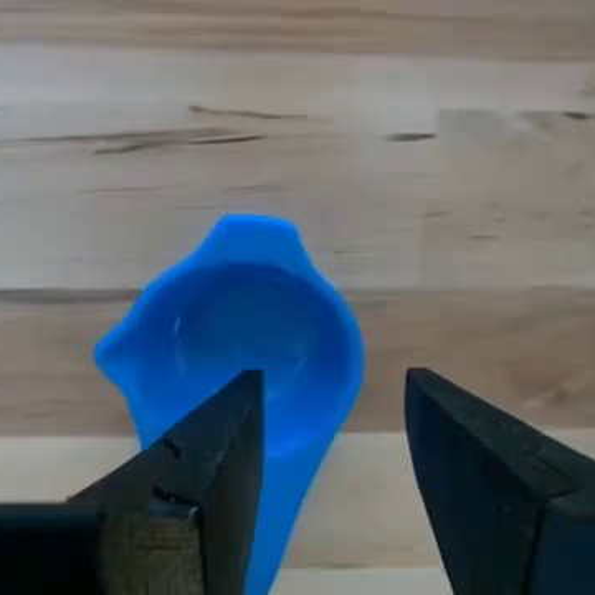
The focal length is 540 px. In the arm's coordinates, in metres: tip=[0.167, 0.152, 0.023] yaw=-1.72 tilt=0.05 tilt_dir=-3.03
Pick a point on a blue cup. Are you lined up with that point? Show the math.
Blue cup: at (233, 354)
Where the gripper would land: (335, 351)
Gap right in the image ≈ -0.024 m
Gap up in the image ≈ -0.006 m
Image right, in the arm's axes = (cos(yaw), sin(yaw)) = (cos(-1.72), sin(-1.72)) = (-0.149, -0.989)
Image up, in the arm's axes = (-sin(yaw), cos(yaw)) = (0.989, -0.149)
Move = gap right × image right + gap up × image up = -0.024 × (-0.149, -0.989) + (-0.006) × (0.989, -0.149) = (-0.002, 0.025) m
Target = tip + move = (0.167, 0.152) + (-0.002, 0.025) = (0.165, 0.177) m
Distance to move = √((-0.002)² + 0.025²) = 0.025 m
Lined up (within 0.02 m)? 0.025 ≥ 0.02, so no
